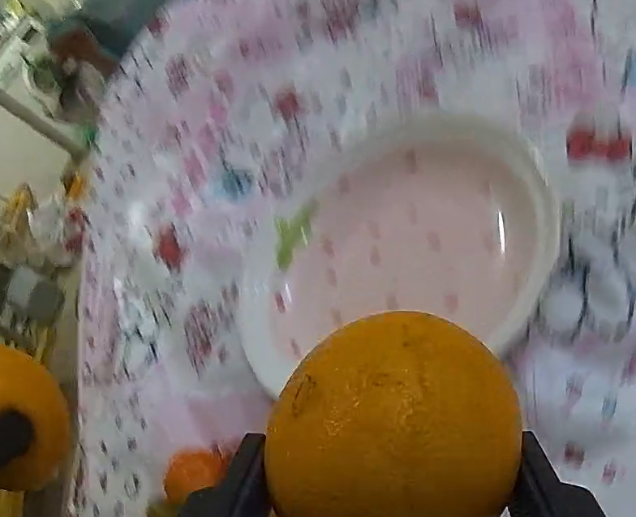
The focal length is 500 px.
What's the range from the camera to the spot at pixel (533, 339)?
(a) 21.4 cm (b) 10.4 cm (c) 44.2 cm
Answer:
a
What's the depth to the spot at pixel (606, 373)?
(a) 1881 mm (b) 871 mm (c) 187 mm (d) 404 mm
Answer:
c
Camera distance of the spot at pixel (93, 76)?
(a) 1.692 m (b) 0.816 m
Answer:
b
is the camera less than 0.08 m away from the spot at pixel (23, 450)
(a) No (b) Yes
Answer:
a
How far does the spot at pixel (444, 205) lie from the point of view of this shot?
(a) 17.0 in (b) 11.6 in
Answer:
b
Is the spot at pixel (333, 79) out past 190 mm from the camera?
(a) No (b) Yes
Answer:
b
